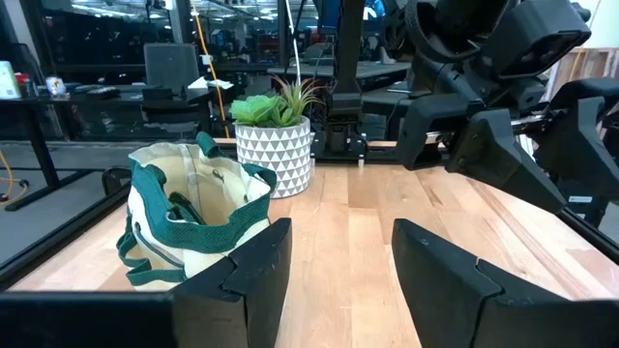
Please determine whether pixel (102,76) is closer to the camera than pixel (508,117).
No
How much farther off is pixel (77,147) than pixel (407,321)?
Along the optical axis, pixel (77,147) lies beyond pixel (407,321) by 311.8 cm.
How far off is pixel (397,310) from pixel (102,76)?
Taking depth into account, pixel (102,76) and pixel (397,310) are 422.2 cm apart.
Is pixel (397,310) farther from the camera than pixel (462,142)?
Yes
